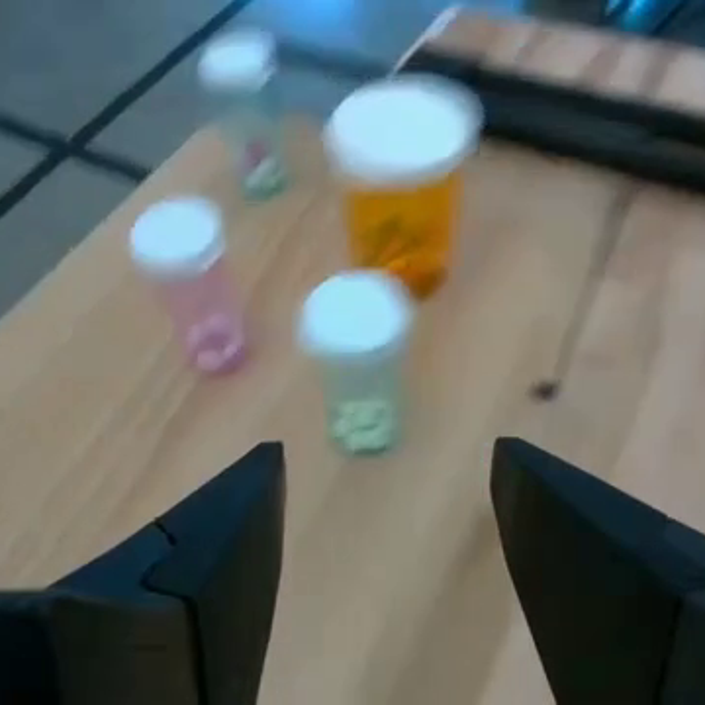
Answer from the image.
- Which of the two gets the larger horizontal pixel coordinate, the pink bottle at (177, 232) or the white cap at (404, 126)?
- the white cap
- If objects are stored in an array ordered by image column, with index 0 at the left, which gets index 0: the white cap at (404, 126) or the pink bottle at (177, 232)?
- the pink bottle
